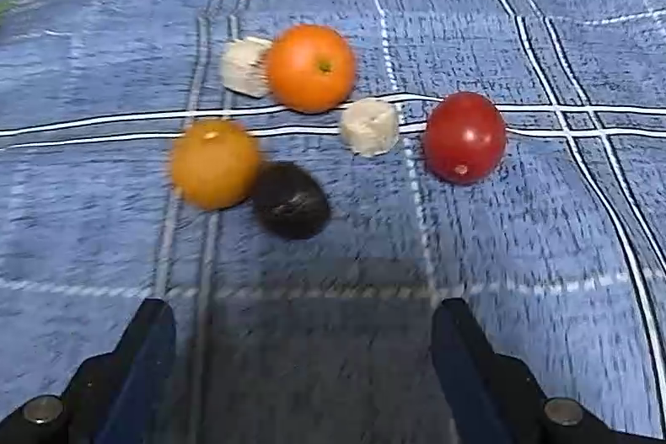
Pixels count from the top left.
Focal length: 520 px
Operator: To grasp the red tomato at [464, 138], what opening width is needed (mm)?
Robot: 29
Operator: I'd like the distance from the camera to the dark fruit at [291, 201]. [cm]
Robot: 16.3
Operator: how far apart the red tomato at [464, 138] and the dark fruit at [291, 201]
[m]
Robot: 0.060
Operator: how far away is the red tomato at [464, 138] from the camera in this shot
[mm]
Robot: 165
